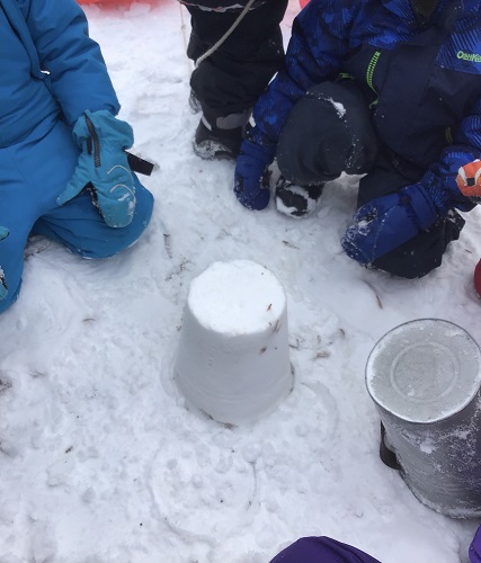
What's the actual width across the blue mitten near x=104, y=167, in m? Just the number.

0.10

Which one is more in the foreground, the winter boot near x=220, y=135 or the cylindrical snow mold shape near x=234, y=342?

cylindrical snow mold shape

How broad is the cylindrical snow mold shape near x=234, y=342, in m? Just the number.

0.18

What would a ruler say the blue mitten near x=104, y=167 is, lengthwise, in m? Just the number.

0.22

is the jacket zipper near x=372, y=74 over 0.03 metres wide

no

